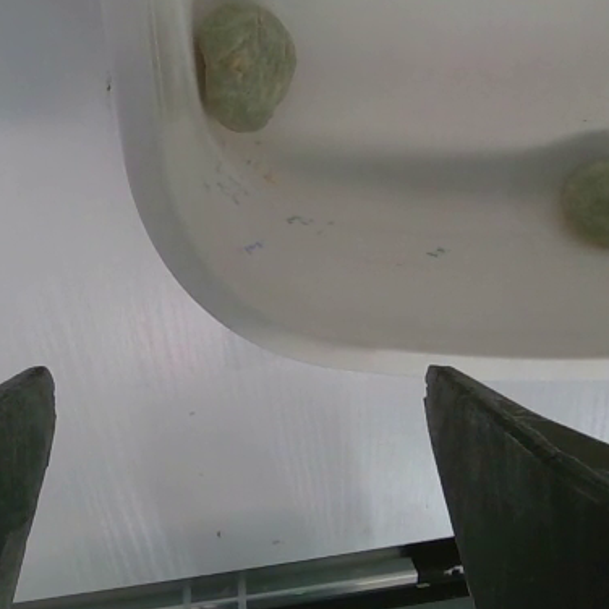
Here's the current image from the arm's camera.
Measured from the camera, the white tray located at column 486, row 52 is twenty-one centimetres away.
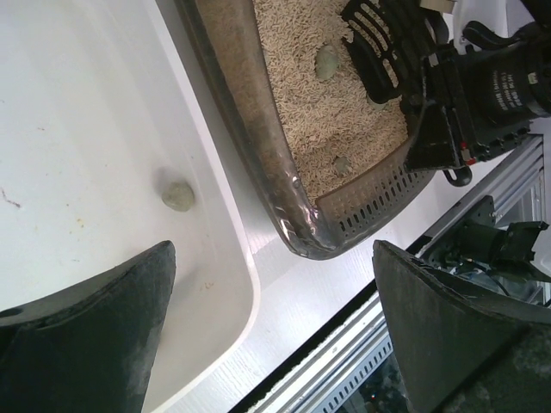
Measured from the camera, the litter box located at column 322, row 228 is thirty-two centimetres away.
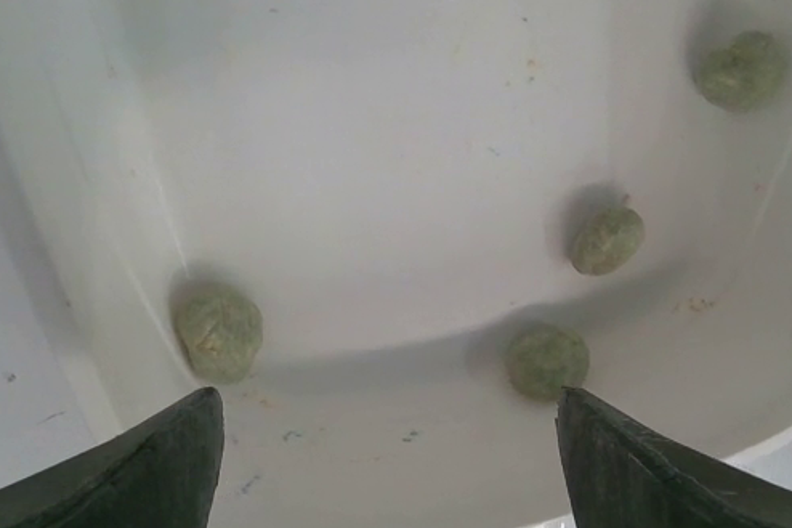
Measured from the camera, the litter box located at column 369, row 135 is twenty-three centimetres away.
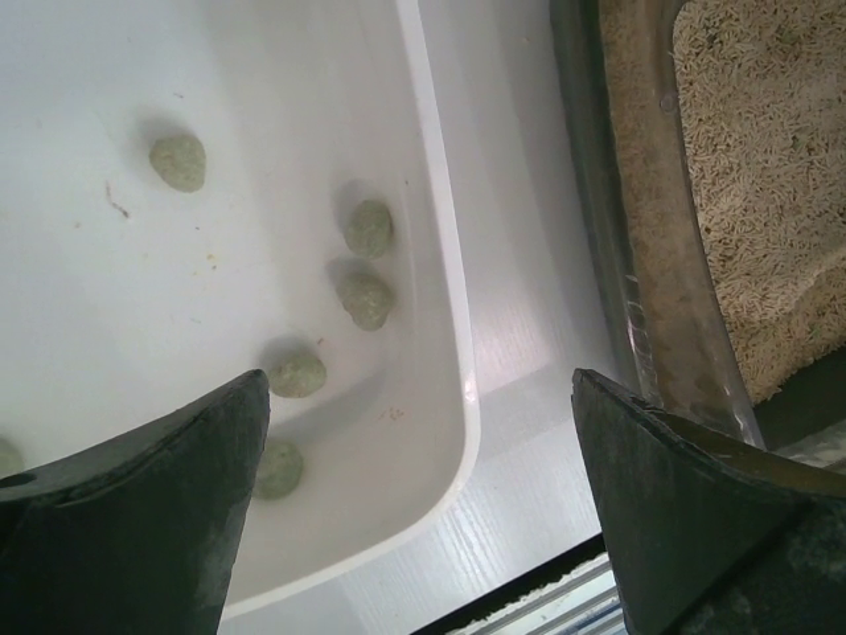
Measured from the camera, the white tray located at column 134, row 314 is twenty-six centimetres away.
